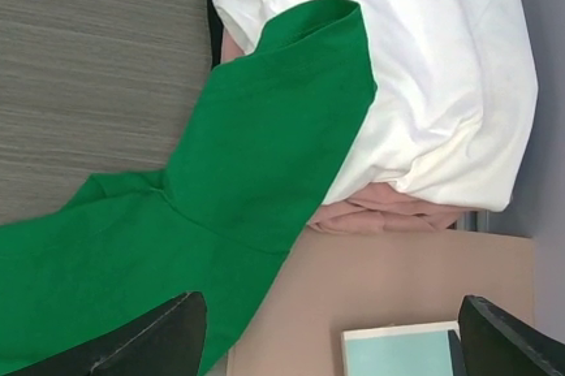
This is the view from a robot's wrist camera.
Input: If the robot shifts sideways to the camera's right, does it go toward or away from the green cloth at pixel x=20, y=292?
Output: Away from.
Input: Drag the green cloth at pixel x=20, y=292 horizontally toward the nearest side edge of the frame. Which of its sides is at the front, left or right?
Output: Left.
